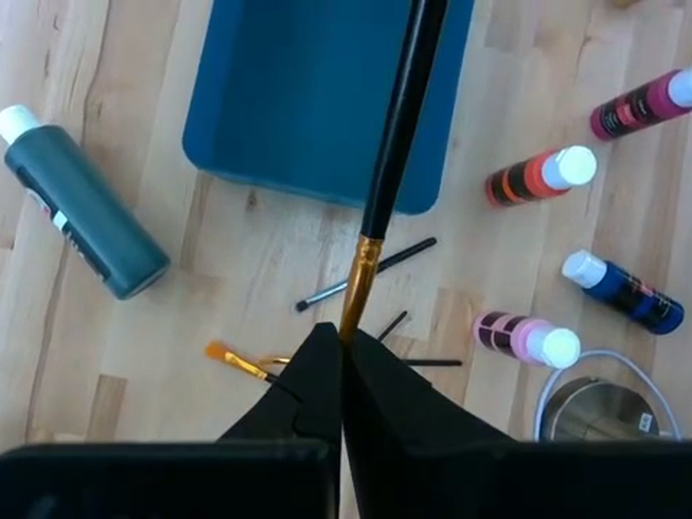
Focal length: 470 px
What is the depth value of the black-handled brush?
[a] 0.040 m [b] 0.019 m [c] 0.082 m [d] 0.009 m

c

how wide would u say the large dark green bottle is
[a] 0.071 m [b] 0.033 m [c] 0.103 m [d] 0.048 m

d

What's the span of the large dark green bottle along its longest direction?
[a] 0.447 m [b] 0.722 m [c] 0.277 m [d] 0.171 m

d

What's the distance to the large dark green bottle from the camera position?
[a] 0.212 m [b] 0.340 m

b

